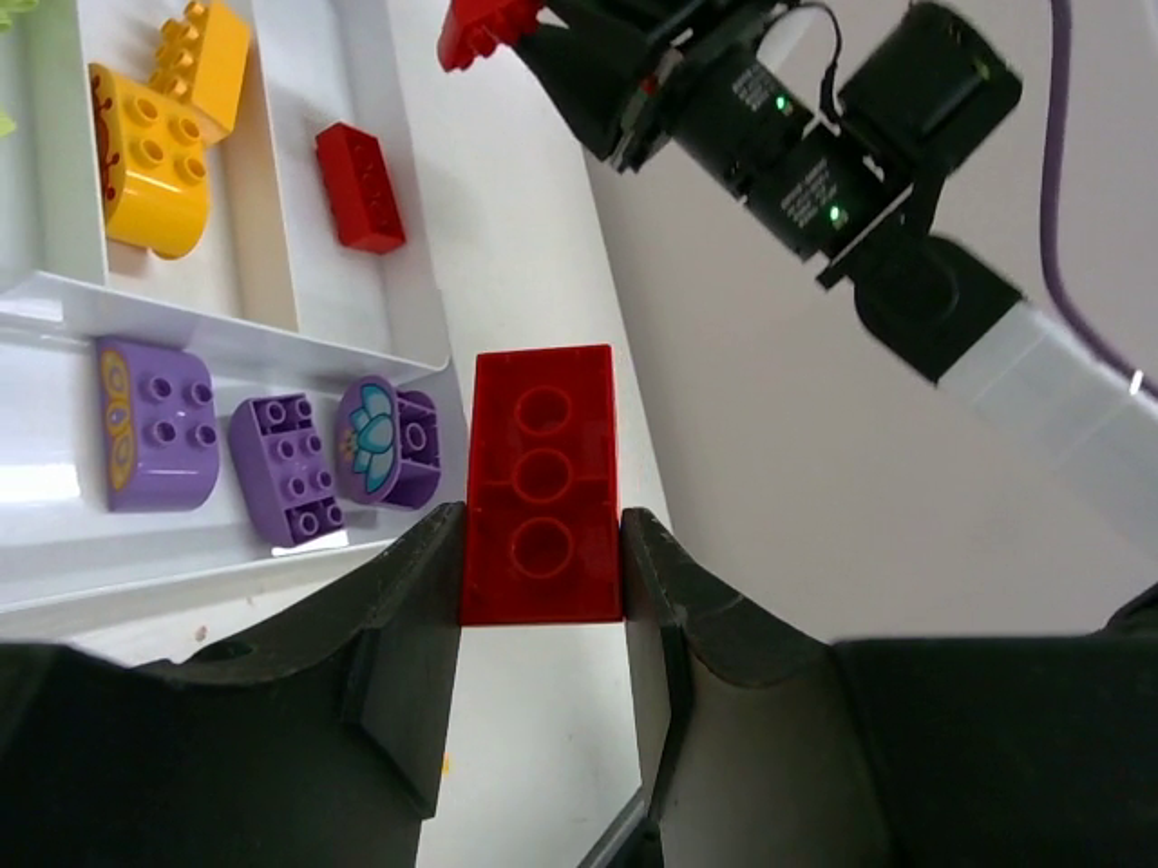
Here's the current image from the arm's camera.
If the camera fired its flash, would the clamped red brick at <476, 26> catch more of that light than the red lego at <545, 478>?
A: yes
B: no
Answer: B: no
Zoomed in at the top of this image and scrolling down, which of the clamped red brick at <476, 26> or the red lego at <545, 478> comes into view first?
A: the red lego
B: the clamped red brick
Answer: B: the clamped red brick
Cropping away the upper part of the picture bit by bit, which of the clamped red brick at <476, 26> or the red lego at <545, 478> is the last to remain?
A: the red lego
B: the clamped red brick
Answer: A: the red lego
